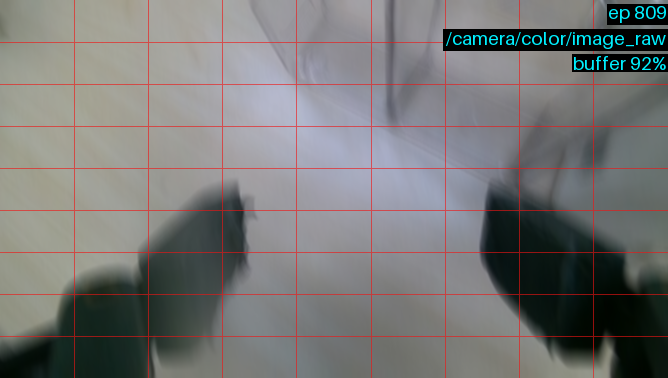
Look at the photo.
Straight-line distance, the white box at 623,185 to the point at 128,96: twelve inches.
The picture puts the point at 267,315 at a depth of eight inches.
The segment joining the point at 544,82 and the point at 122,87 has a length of eleven inches.
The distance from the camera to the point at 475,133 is eight inches.
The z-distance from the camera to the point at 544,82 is eight inches.
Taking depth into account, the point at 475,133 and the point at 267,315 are seven inches apart.
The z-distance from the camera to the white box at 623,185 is five inches.
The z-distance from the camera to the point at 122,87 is ten inches.
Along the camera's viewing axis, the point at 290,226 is eight inches out.
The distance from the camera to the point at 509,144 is eight inches.
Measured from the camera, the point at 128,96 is ten inches away.
